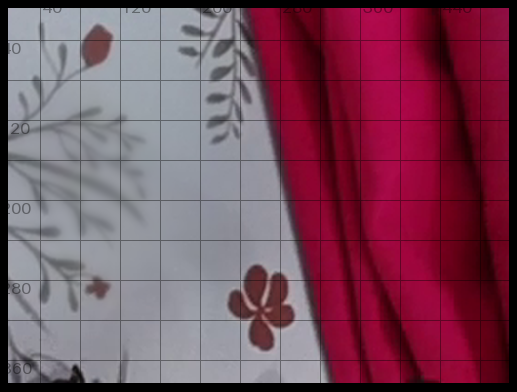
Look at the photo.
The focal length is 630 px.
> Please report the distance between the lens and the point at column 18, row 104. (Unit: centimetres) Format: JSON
{"value_cm": 10.5}
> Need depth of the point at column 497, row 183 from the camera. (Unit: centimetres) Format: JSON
{"value_cm": 12.2}
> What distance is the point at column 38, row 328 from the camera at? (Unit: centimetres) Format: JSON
{"value_cm": 10.2}
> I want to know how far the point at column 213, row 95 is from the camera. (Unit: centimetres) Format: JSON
{"value_cm": 13.1}
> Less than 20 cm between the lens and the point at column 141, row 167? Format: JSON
{"value": true}
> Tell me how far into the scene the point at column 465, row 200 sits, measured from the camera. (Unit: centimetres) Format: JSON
{"value_cm": 12.9}
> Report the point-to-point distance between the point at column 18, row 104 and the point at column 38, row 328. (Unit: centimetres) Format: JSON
{"value_cm": 4.0}
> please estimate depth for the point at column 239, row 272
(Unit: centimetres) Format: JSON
{"value_cm": 12.8}
